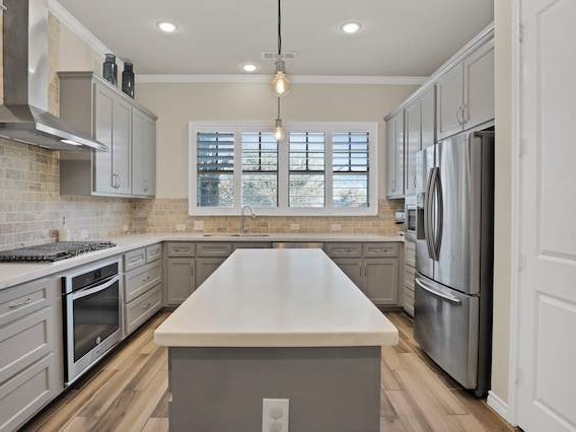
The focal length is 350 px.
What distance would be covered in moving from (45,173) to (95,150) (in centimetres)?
43

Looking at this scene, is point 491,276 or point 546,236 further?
point 491,276

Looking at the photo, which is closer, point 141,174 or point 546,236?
point 546,236

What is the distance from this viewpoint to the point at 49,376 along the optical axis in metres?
2.03

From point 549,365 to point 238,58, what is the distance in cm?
385

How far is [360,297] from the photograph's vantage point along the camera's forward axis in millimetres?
1342

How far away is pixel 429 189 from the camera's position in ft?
8.94

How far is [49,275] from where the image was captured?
2027mm

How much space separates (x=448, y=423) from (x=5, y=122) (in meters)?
3.13

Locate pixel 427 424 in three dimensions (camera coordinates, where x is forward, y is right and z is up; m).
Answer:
(2.02, 0.79, -1.19)

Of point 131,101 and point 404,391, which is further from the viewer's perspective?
point 131,101

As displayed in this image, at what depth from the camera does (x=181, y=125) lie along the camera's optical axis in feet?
14.9

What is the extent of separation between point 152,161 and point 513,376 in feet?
13.7

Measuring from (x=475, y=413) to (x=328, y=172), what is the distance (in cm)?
310

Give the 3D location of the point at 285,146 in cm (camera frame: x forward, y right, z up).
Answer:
(459, -4, 91)

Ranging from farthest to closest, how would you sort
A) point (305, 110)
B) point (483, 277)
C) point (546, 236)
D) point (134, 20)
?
point (305, 110) > point (134, 20) > point (483, 277) > point (546, 236)

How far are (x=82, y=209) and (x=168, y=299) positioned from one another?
138cm

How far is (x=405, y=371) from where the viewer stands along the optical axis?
8.77 feet

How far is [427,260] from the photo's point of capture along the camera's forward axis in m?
2.81

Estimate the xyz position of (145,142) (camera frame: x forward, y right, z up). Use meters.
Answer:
(4.18, -1.72, 0.89)

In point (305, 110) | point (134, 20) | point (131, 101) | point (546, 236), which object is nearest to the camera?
point (546, 236)

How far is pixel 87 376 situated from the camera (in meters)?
2.52

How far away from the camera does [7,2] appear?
2.34 metres
